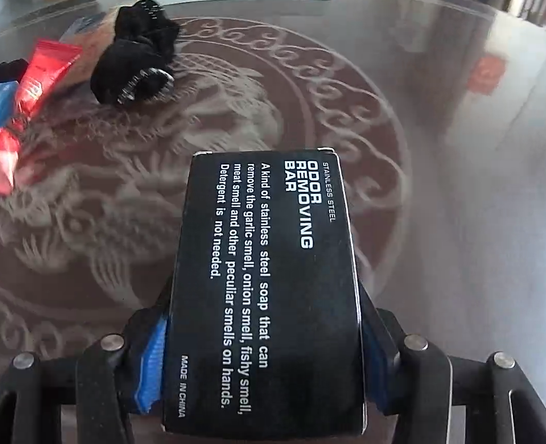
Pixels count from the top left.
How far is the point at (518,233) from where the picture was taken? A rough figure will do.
6 inches.
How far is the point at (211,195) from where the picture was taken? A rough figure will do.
4 inches.
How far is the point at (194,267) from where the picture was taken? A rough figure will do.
4 inches.
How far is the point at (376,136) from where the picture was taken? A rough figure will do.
7 inches.
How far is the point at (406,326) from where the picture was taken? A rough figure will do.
5 inches.
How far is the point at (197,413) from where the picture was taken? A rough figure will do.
3 inches.
